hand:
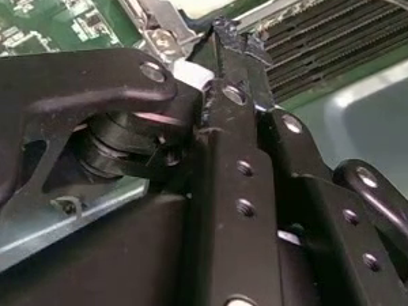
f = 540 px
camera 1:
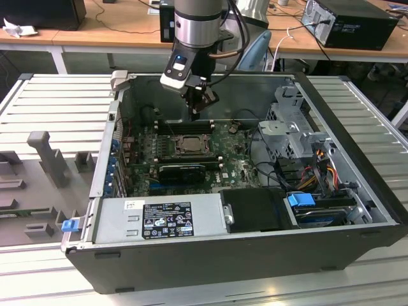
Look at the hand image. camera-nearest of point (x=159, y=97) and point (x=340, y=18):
point (x=159, y=97)
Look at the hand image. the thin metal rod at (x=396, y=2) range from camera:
23.0 cm
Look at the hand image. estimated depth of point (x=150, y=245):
7.7 cm
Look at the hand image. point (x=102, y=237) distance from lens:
7.4 cm
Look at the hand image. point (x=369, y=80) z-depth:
25.8 cm
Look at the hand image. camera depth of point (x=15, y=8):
23.1 cm
